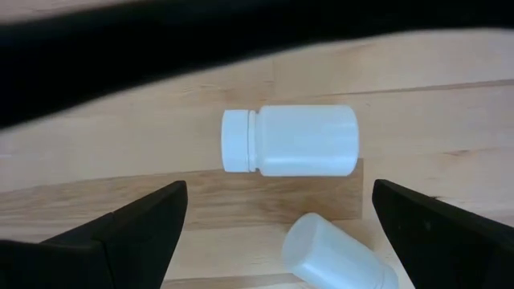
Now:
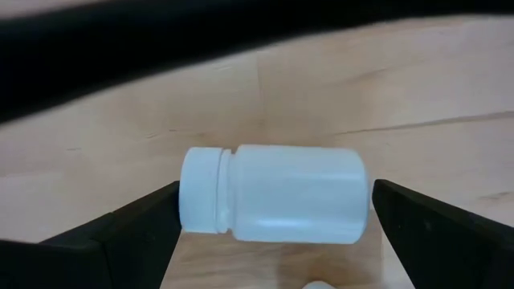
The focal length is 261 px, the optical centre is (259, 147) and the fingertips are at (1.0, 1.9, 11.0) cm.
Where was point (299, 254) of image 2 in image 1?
[293, 191]
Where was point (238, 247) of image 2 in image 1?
[248, 184]
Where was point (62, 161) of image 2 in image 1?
[116, 109]
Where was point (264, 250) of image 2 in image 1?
[268, 187]
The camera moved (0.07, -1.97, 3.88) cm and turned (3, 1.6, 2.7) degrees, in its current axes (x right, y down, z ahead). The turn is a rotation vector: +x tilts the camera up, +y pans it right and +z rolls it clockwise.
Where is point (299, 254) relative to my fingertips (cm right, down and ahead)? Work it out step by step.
Match in image 1: (293, 191)
Lens distortion: small
Corrected for the turn = (293, 191) rotated by (-3, -1.6, -2.7) degrees = (288, 204)
Disparity in y = 204 − 254 = -50 px
Pixels from centre = 204 − 147 = 57 px
Depth = (focal length × move down − pixels from centre × move ahead) ÷ disparity = (261 × (-1.97) − 57 × 3.88) ÷ (-50) = (-514.17 − 221.16) ÷ (-50) = -735.33 ÷ (-50) = 14.7 cm
Right of the camera = (x − centre x) × depth ÷ focal length = (299 − 259) × 14.7 ÷ 261 = 2.3 cm
Down from the camera = (y − centre y) × depth ÷ focal length = (254 − 147) × 14.7 ÷ 261 = 6.0 cm
From the fingertips = (right, down, depth) − fingertips = (2.3, 6.0, 14.7) − (1.0, 1.9, 11.0) = (1.3, 4.1, 3.7) cm
Would closing now pinch that exact spot? no
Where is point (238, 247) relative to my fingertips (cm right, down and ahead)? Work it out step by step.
Match in image 1: (248, 184)
Lens distortion: small
Corrected for the turn = (248, 184) rotated by (-3, -1.6, -2.7) degrees = (243, 199)
Disparity in y = 199 − 247 = -48 px
Pixels from centre = 199 − 147 = 52 px
Depth = (focal length × move down − pixels from centre × move ahead) ÷ disparity = (261 × (-1.97) − 52 × 3.88) ÷ (-48) = (-514.17 − 201.76) ÷ (-48) = -715.93 ÷ (-48) = 14.9 cm
Right of the camera = (x − centre x) × depth ÷ focal length = (238 − 259) × 14.9 ÷ 261 = -1.2 cm
Down from the camera = (y − centre y) × depth ÷ focal length = (247 − 147) × 14.9 ÷ 261 = 5.7 cm
From the fingertips = (right, down, depth) − fingertips = (-1.2, 5.7, 14.9) − (1.0, 1.9, 11.0) = (-2.2, 3.8, 3.9) cm
Would closing now pinch that exact spot? no
